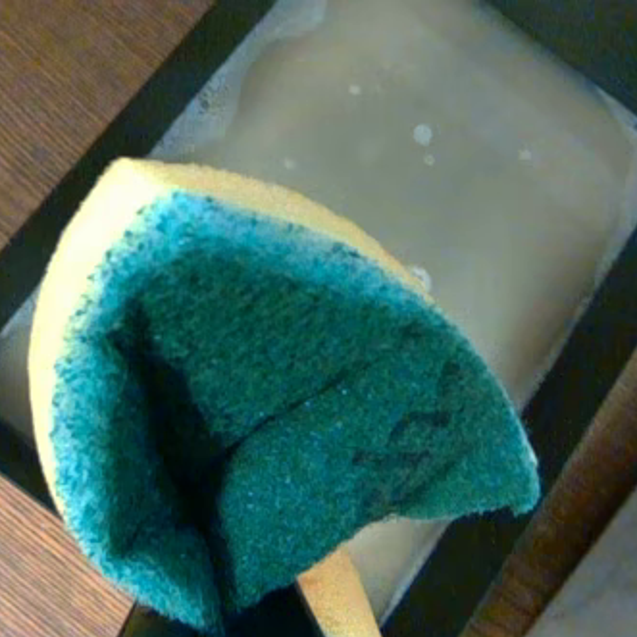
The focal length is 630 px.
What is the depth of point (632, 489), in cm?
25.1
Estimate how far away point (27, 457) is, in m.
0.211
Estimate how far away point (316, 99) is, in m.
0.254
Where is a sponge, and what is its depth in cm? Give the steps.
Pixel: (270, 405)
Endpoints: (40, 458), (425, 290)
Apparent size = √((425 − 40)² + (458 − 290)²) = 420 px
Physical size ≈ 4.6 cm
Depth = focal length × physical size ÷ apparent size = 630 × 4.6 ÷ 420 = 6.9 cm
